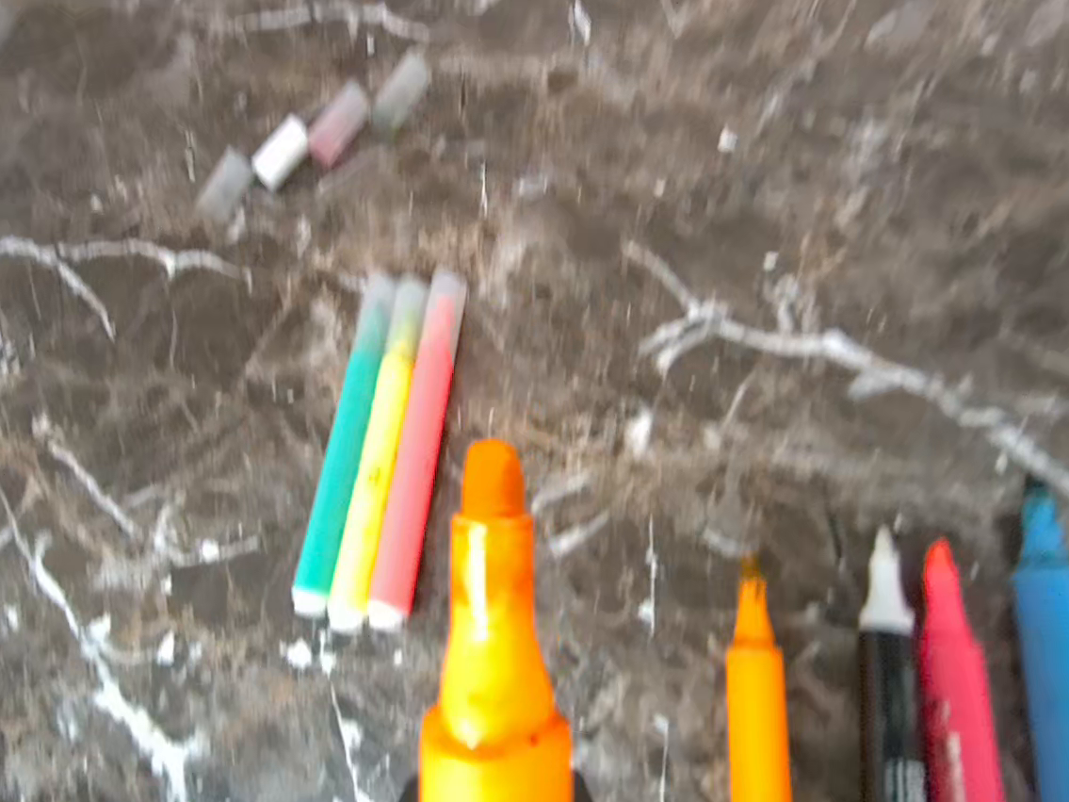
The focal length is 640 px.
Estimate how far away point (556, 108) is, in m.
0.291
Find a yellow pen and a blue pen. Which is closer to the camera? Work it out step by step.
Yellow pen: pixel (349, 596), depth ≈ 22.6 cm
Blue pen: pixel (1065, 694), depth ≈ 15.6 cm
Comparison: 15.6 < 22.6
Answer: blue pen
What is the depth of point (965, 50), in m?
0.238
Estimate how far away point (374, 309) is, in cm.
26.9
